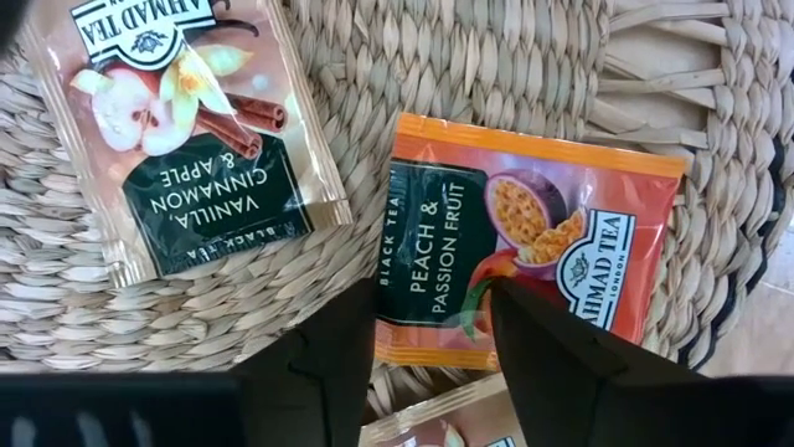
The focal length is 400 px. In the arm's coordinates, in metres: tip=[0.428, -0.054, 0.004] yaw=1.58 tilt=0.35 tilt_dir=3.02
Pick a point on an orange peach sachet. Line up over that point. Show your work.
Orange peach sachet: pixel (527, 253)
Where the gripper would land: (436, 297)
Error right in the image: about 0.023 m
Error up in the image: about 0.013 m
Image right, in the arm's axes = (cos(yaw), sin(yaw)) = (cos(1.58), sin(1.58)) = (-0.009, 1.000)
Image up, in the arm's axes = (-sin(yaw), cos(yaw)) = (-1.000, -0.009)
Move = error right * image right + error up * image up = 0.023 * (-0.009, 1.000) + 0.013 * (-1.000, -0.009) = (-0.013, 0.023) m
New position = tip + move = (0.428, -0.054) + (-0.013, 0.023) = (0.415, -0.031) m
Length of the move = sqrt((-0.013)^2 + 0.023^2) = 0.026 m
Lined up before the move (within 0.02 m)? 0.026 >= 0.02, so no
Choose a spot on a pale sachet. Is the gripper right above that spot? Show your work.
Pale sachet: pixel (187, 129)
Where the gripper would land: (436, 297)
Error right in the image: about -0.062 m
Error up in the image: about 0.044 m
Image right, in the arm's axes = (cos(yaw), sin(yaw)) = (cos(1.58), sin(1.58)) = (-0.009, 1.000)
Image up, in the arm's axes = (-sin(yaw), cos(yaw)) = (-1.000, -0.009)
Move = error right * image right + error up * image up = -0.062 * (-0.009, 1.000) + 0.044 * (-1.000, -0.009) = (-0.043, -0.062) m
New position = tip + move = (0.428, -0.054) + (-0.043, -0.062) = (0.385, -0.116) m
Length of the move = sqrt((-0.043)^2 + (-0.062)^2) = 0.075 m
Lined up (within 0.02 m)? 0.075 >= 0.02, so no
